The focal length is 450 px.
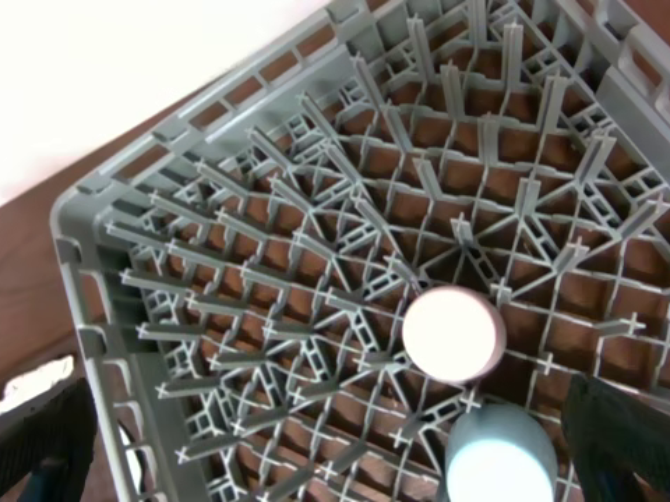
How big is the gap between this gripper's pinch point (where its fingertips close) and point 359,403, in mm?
310

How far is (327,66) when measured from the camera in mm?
401

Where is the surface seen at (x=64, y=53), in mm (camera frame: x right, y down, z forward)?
(-253, -185, 419)

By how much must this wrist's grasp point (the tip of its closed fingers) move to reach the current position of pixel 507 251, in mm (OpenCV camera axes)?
(136, -34, 262)

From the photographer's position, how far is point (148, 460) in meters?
0.38

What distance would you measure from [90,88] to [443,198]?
37.7 cm

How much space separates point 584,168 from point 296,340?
27.7cm

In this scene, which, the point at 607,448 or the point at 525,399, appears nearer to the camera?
the point at 607,448

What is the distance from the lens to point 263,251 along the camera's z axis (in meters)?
0.44

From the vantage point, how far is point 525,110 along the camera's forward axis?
1.277 ft

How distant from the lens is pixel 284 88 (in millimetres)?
416

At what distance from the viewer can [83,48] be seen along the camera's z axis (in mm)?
420

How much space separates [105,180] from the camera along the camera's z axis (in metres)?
0.43

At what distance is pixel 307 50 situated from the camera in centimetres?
40.6

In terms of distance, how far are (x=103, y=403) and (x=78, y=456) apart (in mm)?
328

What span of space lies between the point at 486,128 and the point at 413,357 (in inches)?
7.25

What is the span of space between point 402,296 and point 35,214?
488 millimetres

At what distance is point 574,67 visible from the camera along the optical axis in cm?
36.4

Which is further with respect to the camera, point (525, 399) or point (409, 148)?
point (409, 148)

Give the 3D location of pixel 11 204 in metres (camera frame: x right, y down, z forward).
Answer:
(-0.429, -0.062, 0.594)

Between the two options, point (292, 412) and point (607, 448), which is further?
point (292, 412)

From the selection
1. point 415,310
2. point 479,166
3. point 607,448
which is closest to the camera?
point 607,448

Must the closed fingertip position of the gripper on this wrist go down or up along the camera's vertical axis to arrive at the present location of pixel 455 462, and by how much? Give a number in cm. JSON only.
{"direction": "down", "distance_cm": 9.0}

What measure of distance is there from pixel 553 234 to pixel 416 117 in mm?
158

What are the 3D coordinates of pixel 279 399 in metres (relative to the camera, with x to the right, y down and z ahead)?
(-0.049, 0.133, 0.406)

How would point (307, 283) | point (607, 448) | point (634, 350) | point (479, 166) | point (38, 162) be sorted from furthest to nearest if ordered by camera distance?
point (38, 162), point (307, 283), point (479, 166), point (634, 350), point (607, 448)

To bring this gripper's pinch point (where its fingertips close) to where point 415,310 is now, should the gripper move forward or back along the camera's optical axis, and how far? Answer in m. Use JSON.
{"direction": "forward", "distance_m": 0.197}
